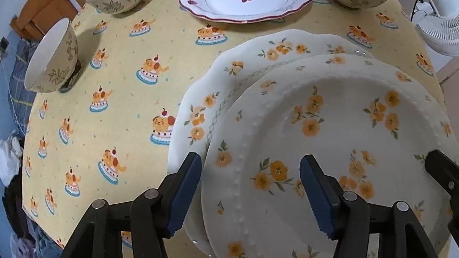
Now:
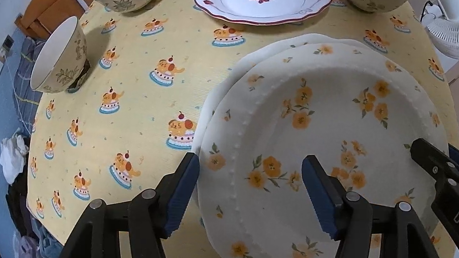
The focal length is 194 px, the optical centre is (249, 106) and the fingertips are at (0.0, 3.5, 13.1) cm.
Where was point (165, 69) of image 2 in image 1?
[151, 68]
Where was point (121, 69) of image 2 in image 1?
[110, 68]
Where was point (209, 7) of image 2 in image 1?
[192, 7]
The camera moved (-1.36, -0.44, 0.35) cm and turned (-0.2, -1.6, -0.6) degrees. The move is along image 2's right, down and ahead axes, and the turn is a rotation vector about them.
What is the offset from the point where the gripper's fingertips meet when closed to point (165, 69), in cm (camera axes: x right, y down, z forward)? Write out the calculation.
Match in image 1: (151, 68)
Lens distortion: too large to triangulate
Estimated depth ≈ 20.0 cm
Right of the camera ≈ -9.4 cm
Down from the camera ≈ -4.1 cm
From the fingertips = (right, down, depth) − fingertips = (-9.4, -4.1, 20.0) − (0.0, 3.5, 13.1) = (-9.4, -7.6, 6.9) cm
Between the fingers? no
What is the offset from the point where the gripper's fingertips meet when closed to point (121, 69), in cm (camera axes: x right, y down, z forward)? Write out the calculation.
Match in image 1: (110, 68)
Lens distortion: too large to triangulate
Estimated depth ≈ 20.8 cm
Right of the camera ≈ -16.6 cm
Down from the camera ≈ -4.8 cm
From the fingertips = (right, down, depth) − fingertips = (-16.6, -4.8, 20.8) − (0.0, 3.5, 13.1) = (-16.6, -8.3, 7.7) cm
Between the fingers? no
